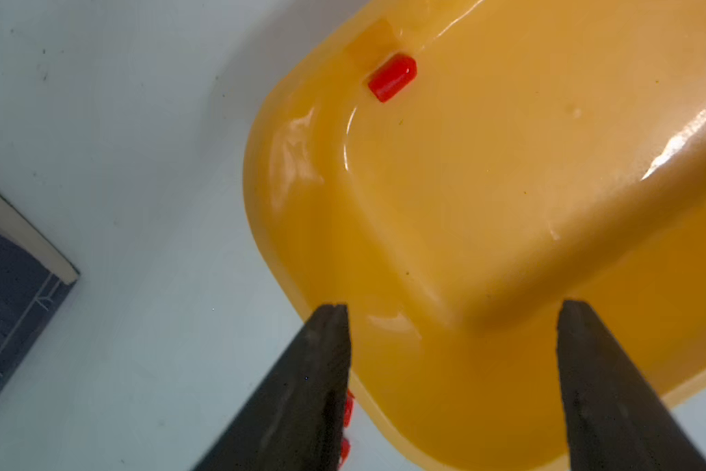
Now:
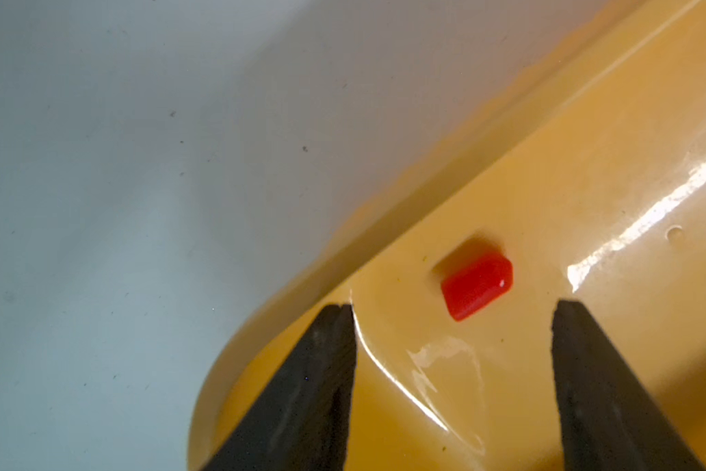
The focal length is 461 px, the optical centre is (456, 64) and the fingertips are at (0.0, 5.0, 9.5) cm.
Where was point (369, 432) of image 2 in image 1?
[353, 260]
